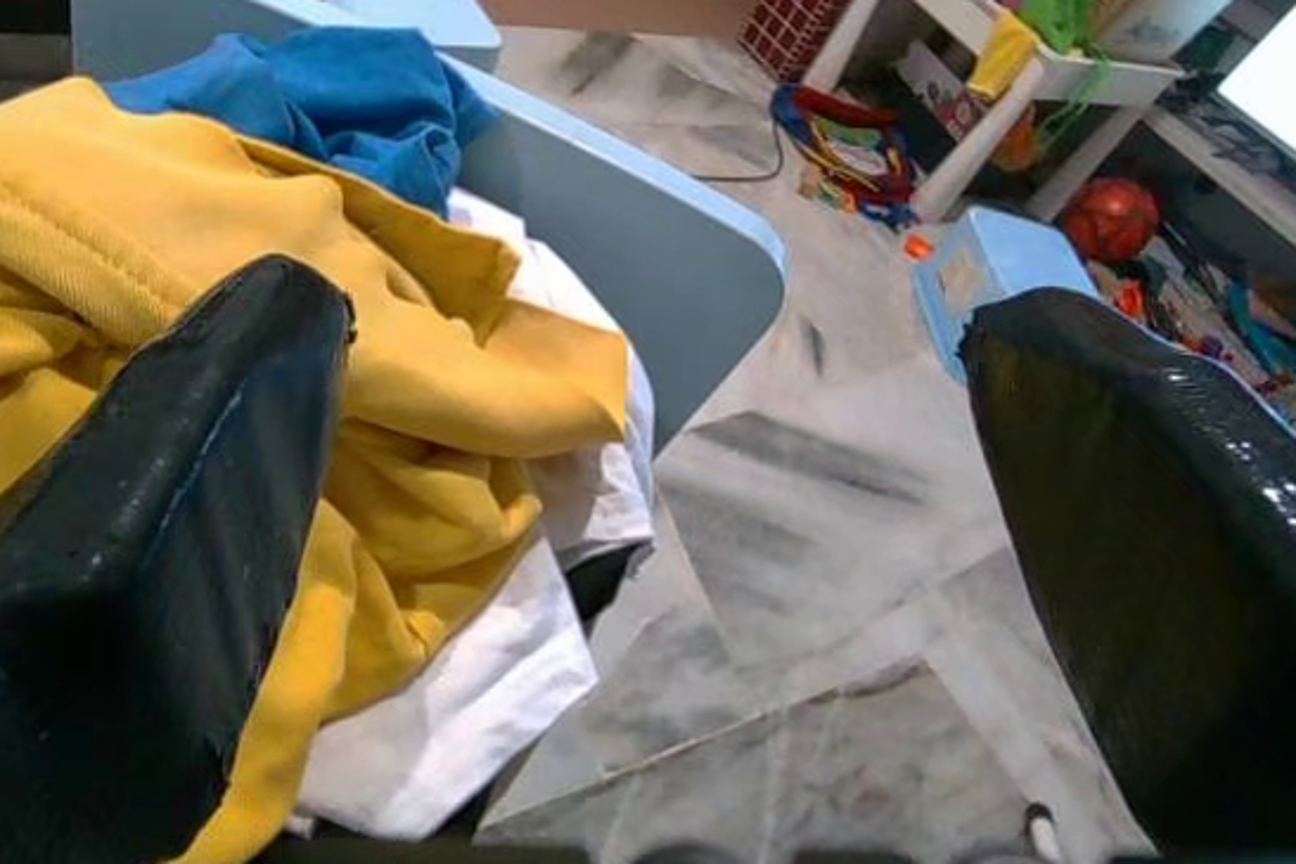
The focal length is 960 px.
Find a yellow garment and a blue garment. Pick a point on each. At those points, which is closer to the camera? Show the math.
Yellow garment: at (1008, 50), depth ≈ 168.1 cm
Blue garment: at (366, 102), depth ≈ 40.1 cm
Compare the depths: 40.1 < 168.1
Closer to the camera: blue garment
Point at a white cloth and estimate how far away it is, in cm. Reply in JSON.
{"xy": [392, 768], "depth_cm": 24.6}
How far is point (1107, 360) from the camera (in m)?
0.08
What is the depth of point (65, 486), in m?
0.06
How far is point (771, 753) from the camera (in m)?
0.98
